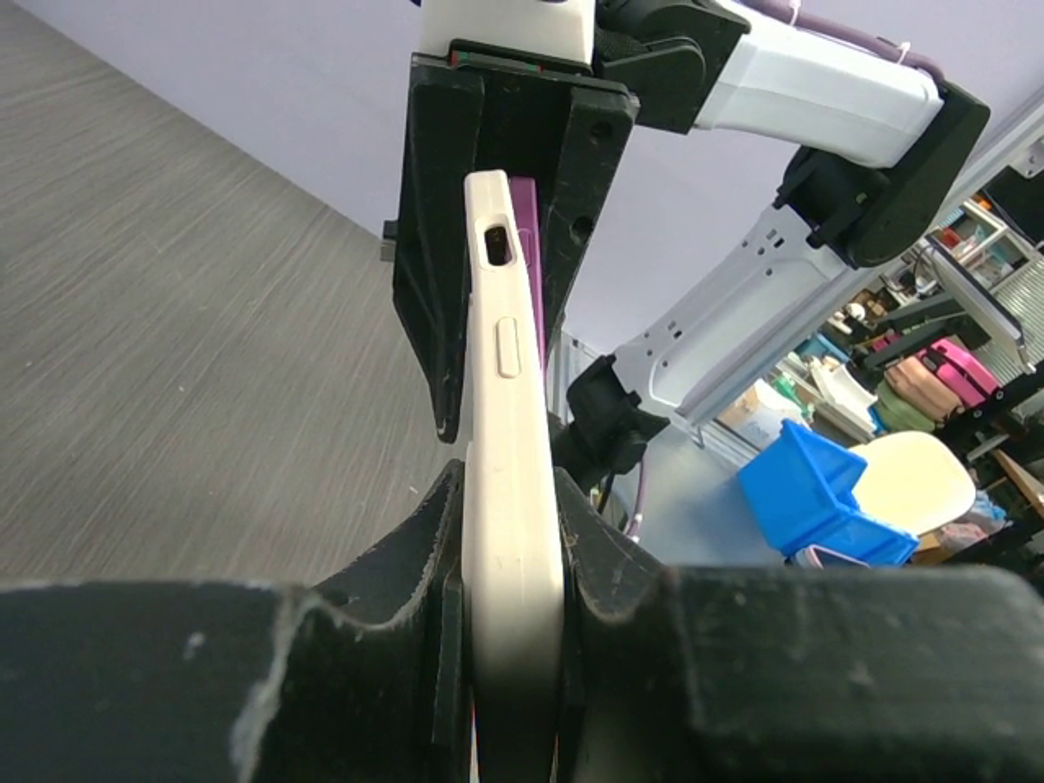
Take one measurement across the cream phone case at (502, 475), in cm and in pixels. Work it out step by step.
Actual span ≈ 1.3 cm
Edges: (466, 478), (552, 473)
Apparent span = √((552 − 466)² + (478 − 473)²) = 86 px
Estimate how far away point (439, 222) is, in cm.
21.8
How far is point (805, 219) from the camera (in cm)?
47.6
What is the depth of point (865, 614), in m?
0.033
